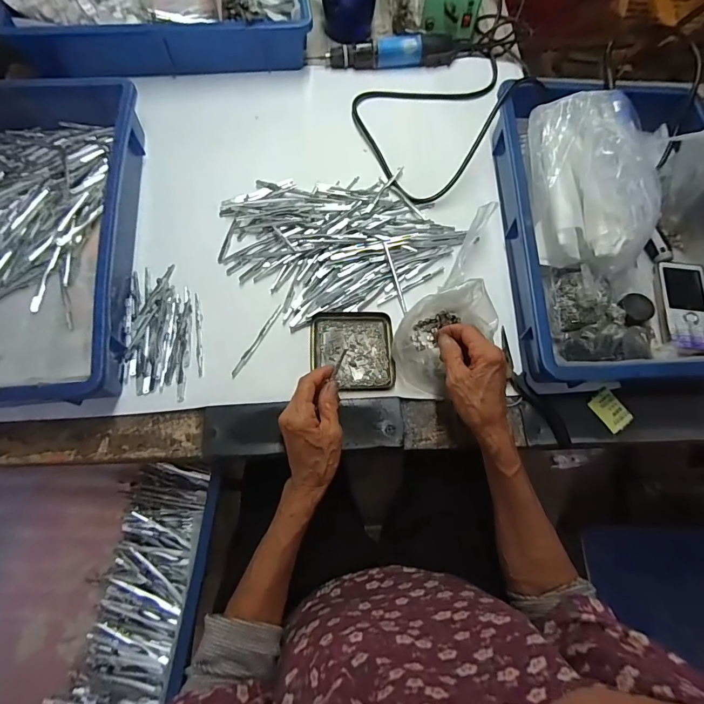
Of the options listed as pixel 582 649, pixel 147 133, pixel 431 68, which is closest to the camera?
pixel 582 649

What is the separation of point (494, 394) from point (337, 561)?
0.33 meters

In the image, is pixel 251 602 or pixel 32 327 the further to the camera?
pixel 32 327

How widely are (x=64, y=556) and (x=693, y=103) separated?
1.10m

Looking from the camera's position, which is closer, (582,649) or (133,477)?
(582,649)

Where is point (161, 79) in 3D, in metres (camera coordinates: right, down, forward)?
(-0.300, -0.429, 0.626)

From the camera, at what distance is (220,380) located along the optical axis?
1.488ft

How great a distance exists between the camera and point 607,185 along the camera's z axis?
1.467 ft

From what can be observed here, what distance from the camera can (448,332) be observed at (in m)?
0.41

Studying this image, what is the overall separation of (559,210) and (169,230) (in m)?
0.49

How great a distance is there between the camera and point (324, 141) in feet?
1.98

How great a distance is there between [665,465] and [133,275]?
1.51 meters

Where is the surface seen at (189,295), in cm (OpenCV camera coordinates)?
(-20.2, -7.1, 49.2)

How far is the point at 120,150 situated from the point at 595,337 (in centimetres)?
60.1

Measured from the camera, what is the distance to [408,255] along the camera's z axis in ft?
1.74

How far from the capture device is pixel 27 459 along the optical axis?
16.48 inches

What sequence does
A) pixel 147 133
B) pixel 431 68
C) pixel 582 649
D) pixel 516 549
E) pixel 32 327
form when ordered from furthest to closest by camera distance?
pixel 431 68 > pixel 147 133 > pixel 32 327 > pixel 516 549 > pixel 582 649

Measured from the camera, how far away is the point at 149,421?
44.1 centimetres

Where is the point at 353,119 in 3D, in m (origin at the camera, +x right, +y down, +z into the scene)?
(0.002, -0.361, 0.617)

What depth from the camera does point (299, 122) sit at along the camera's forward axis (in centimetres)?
61.7

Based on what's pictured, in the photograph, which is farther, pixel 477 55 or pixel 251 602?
pixel 477 55

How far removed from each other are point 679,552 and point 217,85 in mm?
1385

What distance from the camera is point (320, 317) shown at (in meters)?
0.49
